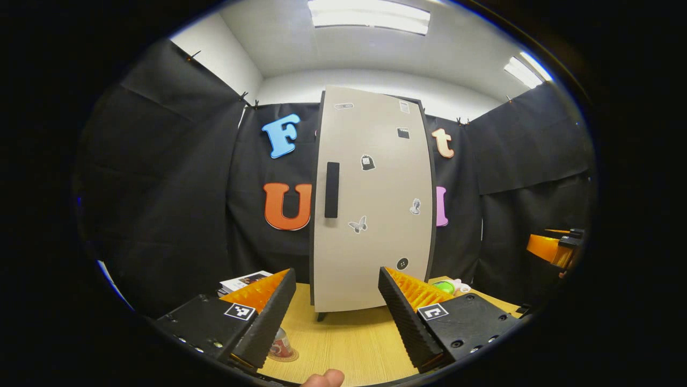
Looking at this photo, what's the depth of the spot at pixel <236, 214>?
86.7 centimeters
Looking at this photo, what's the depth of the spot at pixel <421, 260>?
43.4 centimeters
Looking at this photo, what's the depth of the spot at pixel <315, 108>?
110.2 centimeters
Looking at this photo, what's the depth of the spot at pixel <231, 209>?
86.4 centimeters
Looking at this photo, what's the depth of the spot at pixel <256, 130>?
102.6 centimeters
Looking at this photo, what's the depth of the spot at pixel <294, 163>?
100.2 centimeters
